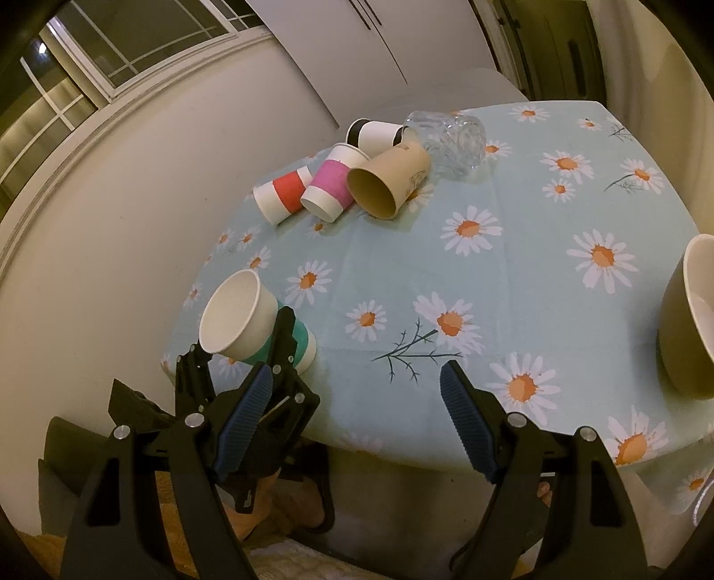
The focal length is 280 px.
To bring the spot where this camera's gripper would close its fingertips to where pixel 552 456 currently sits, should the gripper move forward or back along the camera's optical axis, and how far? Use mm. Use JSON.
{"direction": "back", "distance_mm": 74}

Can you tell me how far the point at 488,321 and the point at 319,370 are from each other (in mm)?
150

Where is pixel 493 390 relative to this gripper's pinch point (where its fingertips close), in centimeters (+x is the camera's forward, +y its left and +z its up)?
(3.0, -9.3, -2.6)

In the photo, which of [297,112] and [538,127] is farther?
[297,112]

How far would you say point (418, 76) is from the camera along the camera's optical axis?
1.059 meters

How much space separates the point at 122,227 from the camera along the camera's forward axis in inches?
21.80

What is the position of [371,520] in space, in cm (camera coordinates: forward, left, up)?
(46.3, -4.1, -50.4)

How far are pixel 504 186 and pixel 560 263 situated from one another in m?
0.113

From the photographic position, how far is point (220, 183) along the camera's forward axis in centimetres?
84.9

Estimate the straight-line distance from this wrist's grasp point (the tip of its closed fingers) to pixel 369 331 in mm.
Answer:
109

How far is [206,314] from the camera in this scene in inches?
8.52

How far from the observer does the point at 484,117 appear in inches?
12.98

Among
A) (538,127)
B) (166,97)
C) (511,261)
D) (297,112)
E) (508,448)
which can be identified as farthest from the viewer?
(297,112)

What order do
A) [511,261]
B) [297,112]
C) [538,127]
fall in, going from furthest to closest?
[297,112]
[538,127]
[511,261]

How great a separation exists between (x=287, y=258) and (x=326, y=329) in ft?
0.483

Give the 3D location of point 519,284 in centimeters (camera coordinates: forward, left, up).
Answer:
(18.7, -13.1, 1.0)

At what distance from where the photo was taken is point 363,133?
1.095ft

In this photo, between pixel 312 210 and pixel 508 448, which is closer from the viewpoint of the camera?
pixel 508 448

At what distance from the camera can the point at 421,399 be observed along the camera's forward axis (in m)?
0.182

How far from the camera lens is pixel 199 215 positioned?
788 millimetres

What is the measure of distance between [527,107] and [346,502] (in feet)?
2.872

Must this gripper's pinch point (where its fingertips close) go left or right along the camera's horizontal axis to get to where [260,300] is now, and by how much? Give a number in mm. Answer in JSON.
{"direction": "left", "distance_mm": 67}

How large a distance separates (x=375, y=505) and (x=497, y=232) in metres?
0.594

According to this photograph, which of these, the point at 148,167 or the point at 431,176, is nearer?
the point at 431,176

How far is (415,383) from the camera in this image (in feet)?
0.627

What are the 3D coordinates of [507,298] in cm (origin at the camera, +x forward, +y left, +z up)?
(18.7, -11.8, -0.2)

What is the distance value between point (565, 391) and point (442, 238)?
0.576ft
